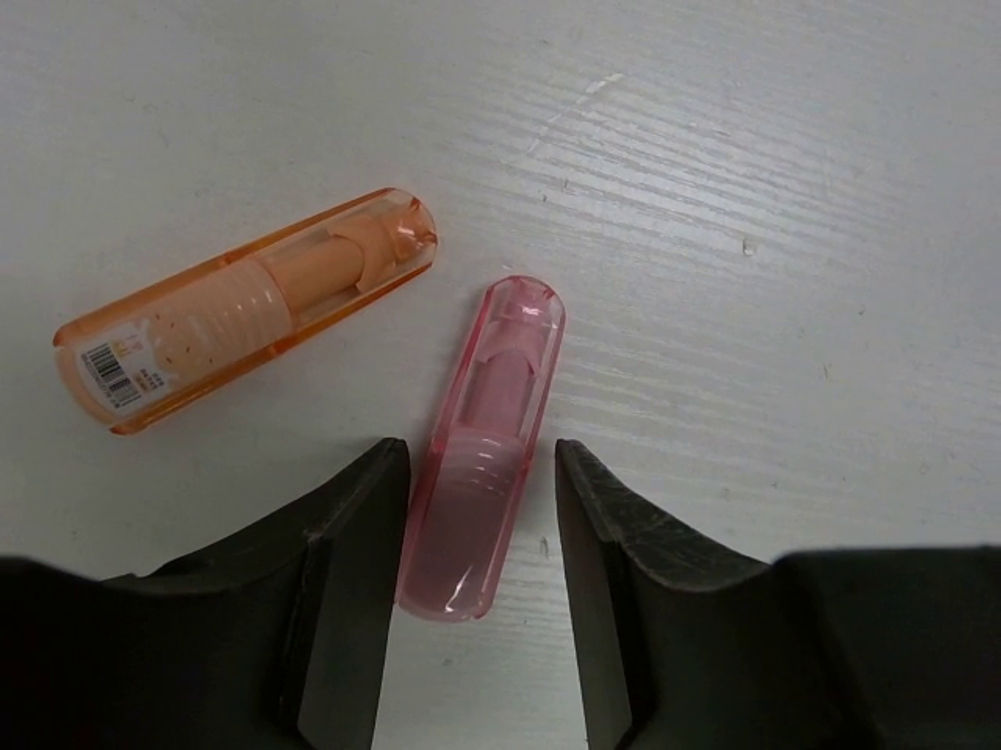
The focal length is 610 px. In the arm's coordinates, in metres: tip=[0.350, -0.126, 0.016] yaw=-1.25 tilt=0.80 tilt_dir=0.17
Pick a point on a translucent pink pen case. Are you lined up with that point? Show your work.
Translucent pink pen case: pixel (471, 483)
Going straight down, the gripper lands at: (480, 450)
Gap right in the picture ~ -0.003 m
Gap up in the picture ~ -0.008 m
Picture right, in the arm's axes = (cos(yaw), sin(yaw)) = (cos(-1.25), sin(-1.25)) = (0.315, -0.949)
Picture up, in the arm's axes = (-sin(yaw), cos(yaw)) = (0.949, 0.315)
Move = gap right * picture right + gap up * picture up = -0.003 * (0.315, -0.949) + (-0.008) * (0.949, 0.315) = (-0.009, 0.000) m
New position = tip + move = (0.350, -0.126) + (-0.009, 0.000) = (0.341, -0.126) m
Distance to move = sqrt((-0.009)**2 + 0.000**2) = 0.009 m
Lined up (within 0.02 m)? 0.009 < 0.02, so yes
